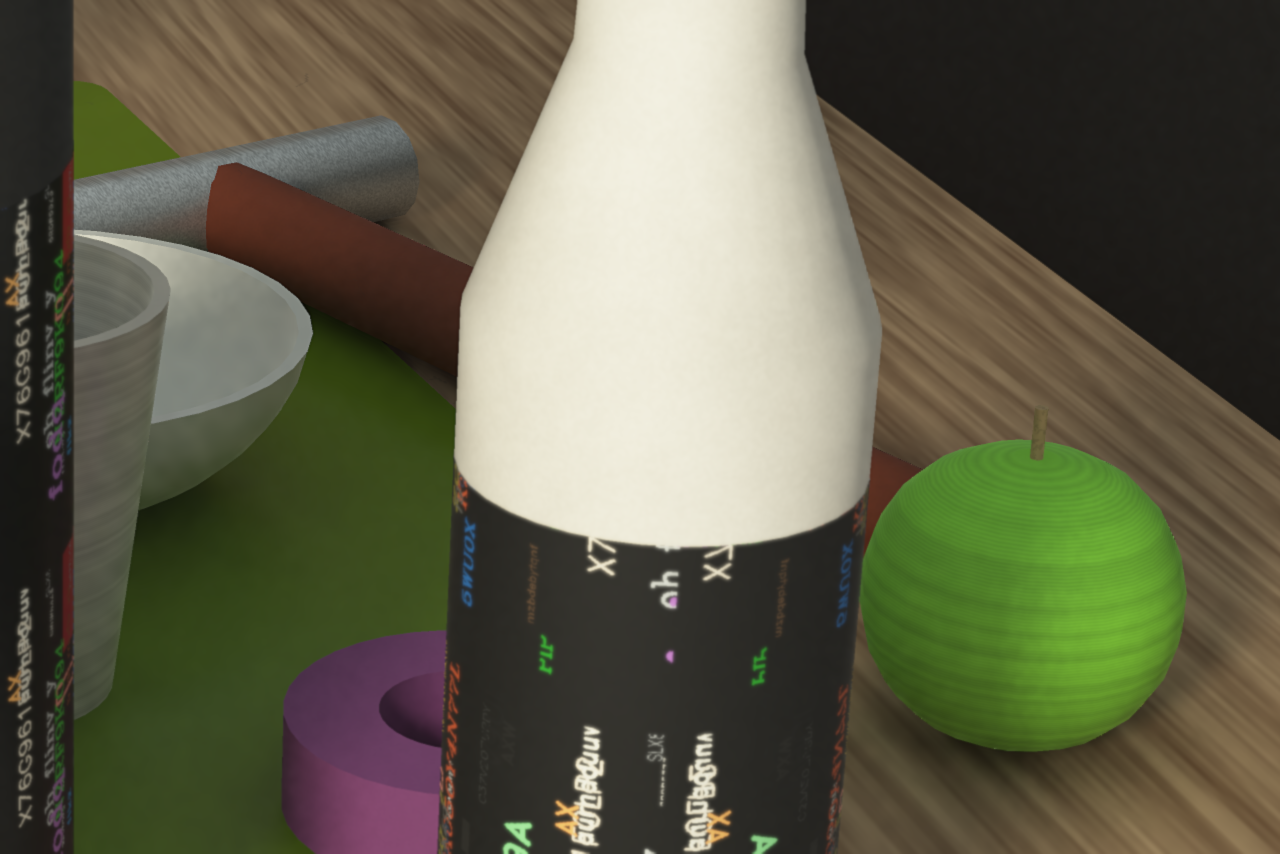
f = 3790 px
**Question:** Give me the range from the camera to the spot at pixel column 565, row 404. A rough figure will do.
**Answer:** 516mm.

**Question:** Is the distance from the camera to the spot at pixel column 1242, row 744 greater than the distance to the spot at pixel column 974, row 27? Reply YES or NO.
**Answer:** NO.

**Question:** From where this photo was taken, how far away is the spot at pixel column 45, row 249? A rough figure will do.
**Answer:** 524mm.

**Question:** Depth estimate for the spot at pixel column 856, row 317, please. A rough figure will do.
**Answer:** 526mm.

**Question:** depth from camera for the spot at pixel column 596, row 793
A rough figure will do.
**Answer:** 535mm.

